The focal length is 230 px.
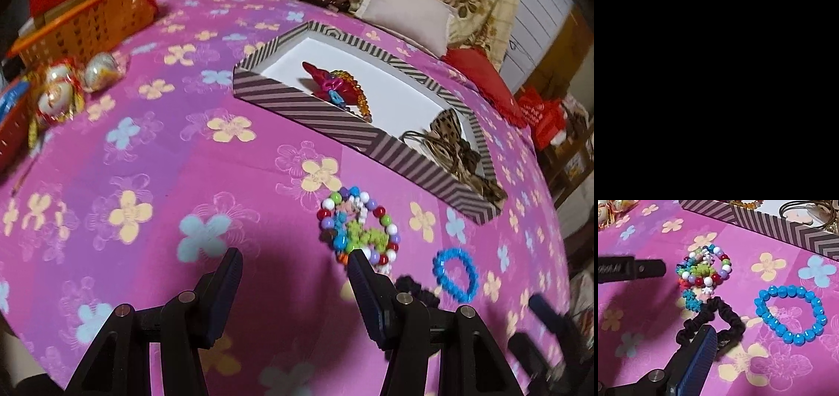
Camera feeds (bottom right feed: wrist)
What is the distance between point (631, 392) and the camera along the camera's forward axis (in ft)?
0.27

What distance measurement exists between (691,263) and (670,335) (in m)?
0.09

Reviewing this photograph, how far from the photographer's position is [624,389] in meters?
0.08

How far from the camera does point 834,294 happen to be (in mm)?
194

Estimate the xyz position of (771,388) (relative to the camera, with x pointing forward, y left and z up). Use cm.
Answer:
(16.8, -3.8, -7.3)

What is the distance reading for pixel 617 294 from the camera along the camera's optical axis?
0.31m

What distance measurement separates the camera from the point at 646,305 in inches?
10.72

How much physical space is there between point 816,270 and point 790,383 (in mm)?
119

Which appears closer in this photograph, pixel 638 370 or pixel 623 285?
pixel 638 370

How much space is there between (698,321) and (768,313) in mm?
68

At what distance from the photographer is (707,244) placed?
29.9 cm

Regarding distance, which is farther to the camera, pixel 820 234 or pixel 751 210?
pixel 751 210

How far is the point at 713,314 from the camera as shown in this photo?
229mm

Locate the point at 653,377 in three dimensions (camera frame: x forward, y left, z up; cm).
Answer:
(8.3, 2.7, -3.1)

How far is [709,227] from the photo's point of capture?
32.3cm

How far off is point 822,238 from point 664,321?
7.31 inches

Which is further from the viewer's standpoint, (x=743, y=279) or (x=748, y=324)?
(x=743, y=279)

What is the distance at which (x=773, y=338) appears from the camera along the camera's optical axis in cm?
19.2

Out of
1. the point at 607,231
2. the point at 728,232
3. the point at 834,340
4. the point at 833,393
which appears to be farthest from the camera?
the point at 607,231

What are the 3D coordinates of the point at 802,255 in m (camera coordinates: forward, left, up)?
(0.235, -0.091, 0.046)

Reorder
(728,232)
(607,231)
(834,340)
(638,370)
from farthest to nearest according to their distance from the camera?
(607,231), (728,232), (638,370), (834,340)

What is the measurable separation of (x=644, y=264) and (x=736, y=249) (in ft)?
0.38

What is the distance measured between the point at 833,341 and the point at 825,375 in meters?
0.03
